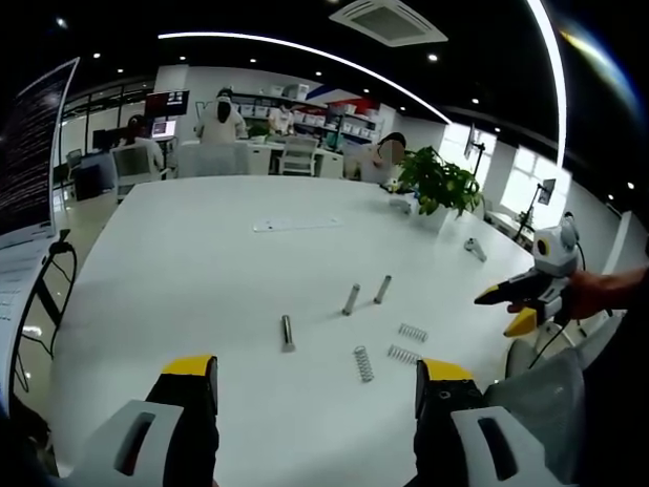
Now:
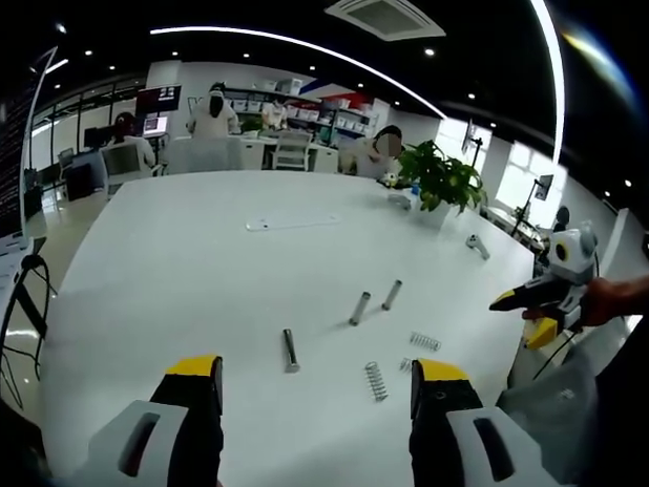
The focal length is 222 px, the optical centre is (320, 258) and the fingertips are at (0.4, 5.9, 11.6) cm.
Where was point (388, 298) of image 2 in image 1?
[379, 292]
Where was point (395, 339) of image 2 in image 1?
[384, 329]
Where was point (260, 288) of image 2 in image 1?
[263, 281]
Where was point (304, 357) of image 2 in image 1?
[300, 340]
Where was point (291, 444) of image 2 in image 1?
[282, 415]
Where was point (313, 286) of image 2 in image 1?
[311, 280]
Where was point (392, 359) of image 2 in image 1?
[380, 346]
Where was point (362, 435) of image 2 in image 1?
[349, 411]
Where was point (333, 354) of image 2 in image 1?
[325, 338]
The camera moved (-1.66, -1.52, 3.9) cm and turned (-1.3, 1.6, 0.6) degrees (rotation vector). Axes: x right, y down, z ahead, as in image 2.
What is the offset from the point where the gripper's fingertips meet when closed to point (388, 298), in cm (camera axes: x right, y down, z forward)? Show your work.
Match in image 1: (379, 292)
Lens distortion: too large to triangulate
Estimated depth ≈ 35.5 cm
Right of the camera ≈ 11.3 cm
Down from the camera ≈ 6.7 cm
From the fingertips = (right, down, depth) - fingertips = (11.3, 6.7, 35.5) - (0.4, 5.9, 11.6) = (10.9, 0.8, 23.9) cm
Between the fingers? no
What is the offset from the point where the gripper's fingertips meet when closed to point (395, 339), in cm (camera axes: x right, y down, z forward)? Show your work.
Match in image 1: (384, 329)
Lens distortion: too large to triangulate
Estimated depth ≈ 31.0 cm
Right of the camera ≈ 11.4 cm
Down from the camera ≈ 12.4 cm
From the fingertips = (right, down, depth) - fingertips = (11.4, 12.4, 31.0) - (0.4, 5.9, 11.6) = (11.0, 6.5, 19.4) cm
Between the fingers? no
